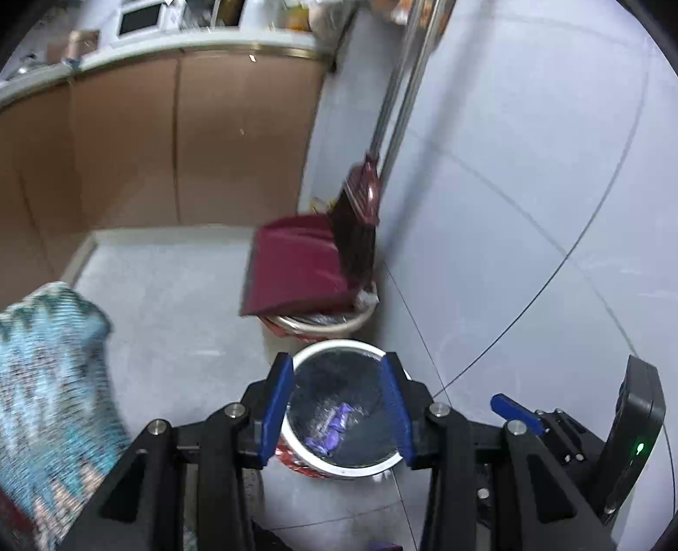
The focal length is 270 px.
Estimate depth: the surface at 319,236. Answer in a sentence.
The surface at 319,236 lies at roughly 65.0 centimeters from the camera.

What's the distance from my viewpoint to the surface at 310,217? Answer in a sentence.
The surface at 310,217 has a depth from the camera of 64.3 centimeters.

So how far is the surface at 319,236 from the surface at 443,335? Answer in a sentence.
The distance separating the surface at 319,236 and the surface at 443,335 is roughly 37.2 centimeters.

